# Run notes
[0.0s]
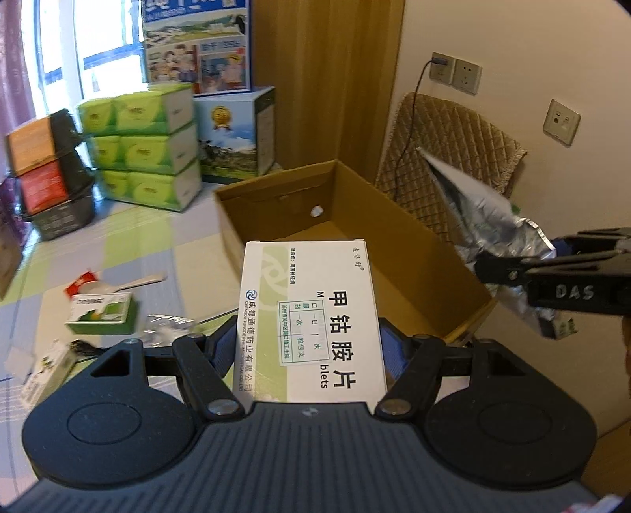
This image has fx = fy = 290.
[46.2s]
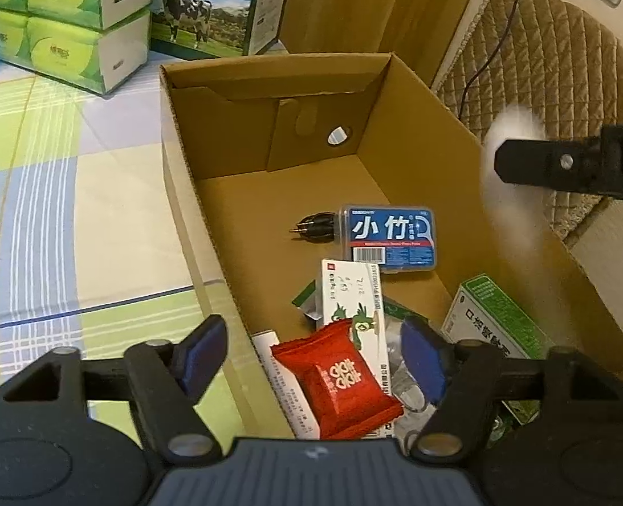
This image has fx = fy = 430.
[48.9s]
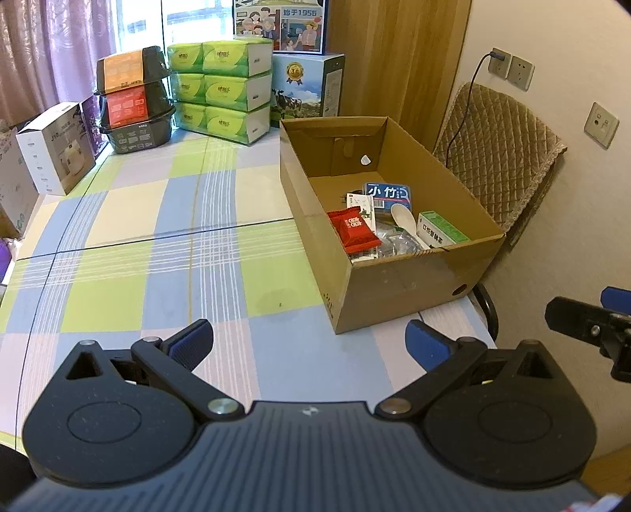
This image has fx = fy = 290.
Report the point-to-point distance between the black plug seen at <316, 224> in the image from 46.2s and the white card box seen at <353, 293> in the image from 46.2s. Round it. Looks like 11 cm.
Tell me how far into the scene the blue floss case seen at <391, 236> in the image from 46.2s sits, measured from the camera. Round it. It's 34 cm away.
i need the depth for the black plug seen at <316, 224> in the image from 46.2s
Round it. 37 cm, roughly.
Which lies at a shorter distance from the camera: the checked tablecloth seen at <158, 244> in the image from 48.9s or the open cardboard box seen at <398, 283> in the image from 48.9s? The open cardboard box.
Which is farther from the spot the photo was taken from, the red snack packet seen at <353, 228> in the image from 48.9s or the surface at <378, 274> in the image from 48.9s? The red snack packet seen at <353, 228> in the image from 48.9s sits farther back.
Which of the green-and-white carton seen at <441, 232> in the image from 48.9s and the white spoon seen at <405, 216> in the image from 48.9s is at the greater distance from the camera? The white spoon is farther.
